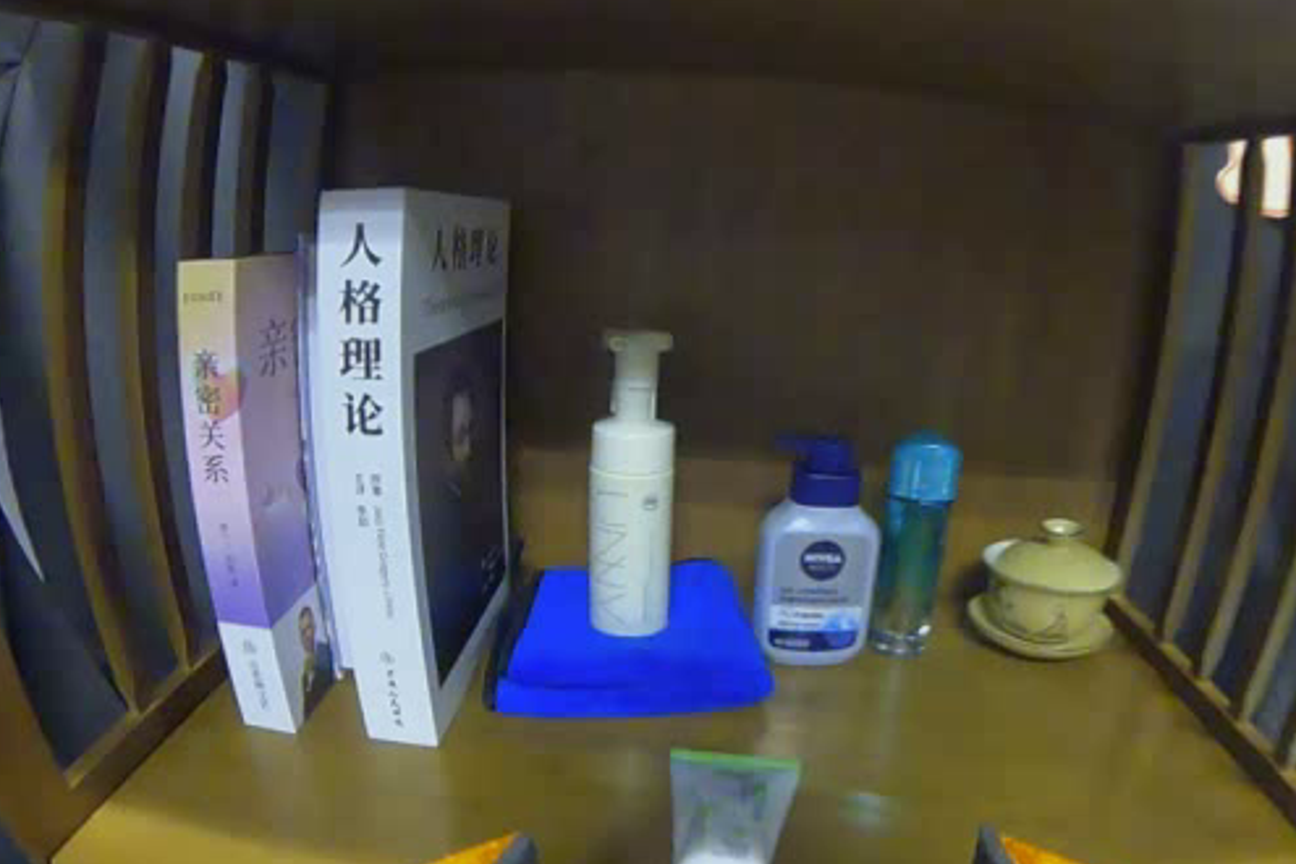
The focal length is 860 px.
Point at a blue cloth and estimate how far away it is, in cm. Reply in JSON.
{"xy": [574, 674], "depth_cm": 39.4}
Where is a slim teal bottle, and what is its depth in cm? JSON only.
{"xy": [922, 459], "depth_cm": 43.3}
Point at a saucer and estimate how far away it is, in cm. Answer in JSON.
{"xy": [1074, 648], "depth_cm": 46.7}
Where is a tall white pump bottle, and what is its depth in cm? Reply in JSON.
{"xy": [632, 438], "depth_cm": 41.8}
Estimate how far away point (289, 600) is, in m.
0.337
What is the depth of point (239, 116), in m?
0.327
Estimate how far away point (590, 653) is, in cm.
41.1
